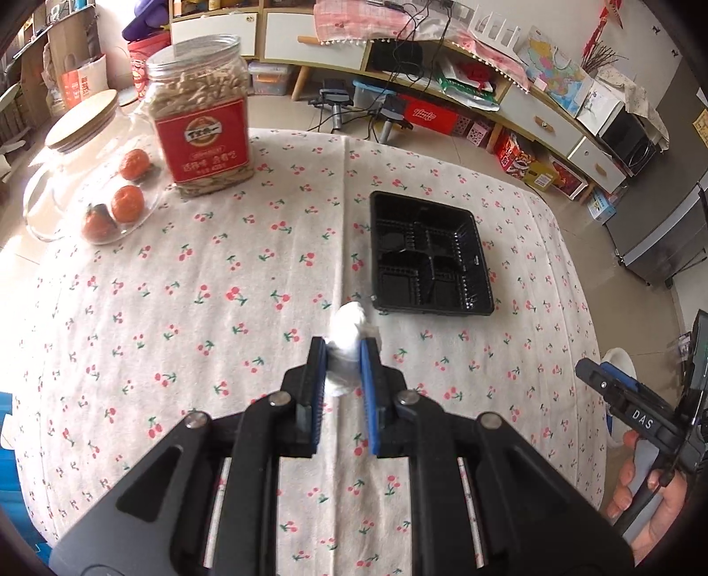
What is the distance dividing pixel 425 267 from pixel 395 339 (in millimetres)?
69

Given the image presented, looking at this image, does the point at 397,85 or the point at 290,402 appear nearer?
the point at 290,402

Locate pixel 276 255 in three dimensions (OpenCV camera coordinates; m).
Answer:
(-0.057, -0.020, 0.229)

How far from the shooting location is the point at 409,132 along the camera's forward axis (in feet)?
3.128

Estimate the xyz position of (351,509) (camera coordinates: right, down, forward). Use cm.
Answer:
(0.7, 16.8, 14.5)

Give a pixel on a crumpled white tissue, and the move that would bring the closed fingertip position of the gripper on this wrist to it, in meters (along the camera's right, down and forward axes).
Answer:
[348,337], offset (0.003, -0.009, -0.012)

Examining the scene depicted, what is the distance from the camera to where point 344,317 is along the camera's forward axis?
5.05 inches

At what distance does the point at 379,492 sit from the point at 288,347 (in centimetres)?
13.5

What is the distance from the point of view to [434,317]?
234mm

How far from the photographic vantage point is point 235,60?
160 mm

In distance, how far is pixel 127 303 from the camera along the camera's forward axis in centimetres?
18.1

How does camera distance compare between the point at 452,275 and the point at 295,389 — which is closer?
the point at 295,389

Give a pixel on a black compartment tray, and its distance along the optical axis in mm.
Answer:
(432, 257), 231 mm

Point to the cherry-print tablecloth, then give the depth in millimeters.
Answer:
(221, 310), 198 millimeters

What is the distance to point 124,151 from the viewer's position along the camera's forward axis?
25.6 cm

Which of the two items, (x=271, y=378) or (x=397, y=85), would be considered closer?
(x=271, y=378)

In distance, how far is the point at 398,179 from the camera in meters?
0.308

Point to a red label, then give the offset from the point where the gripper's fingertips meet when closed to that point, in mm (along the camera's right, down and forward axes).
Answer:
[202, 120], offset (-115, -165, 44)

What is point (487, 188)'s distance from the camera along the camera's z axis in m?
0.343

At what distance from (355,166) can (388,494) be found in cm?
32.8

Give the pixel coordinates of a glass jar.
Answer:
[89, 177]

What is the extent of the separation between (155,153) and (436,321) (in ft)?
1.227
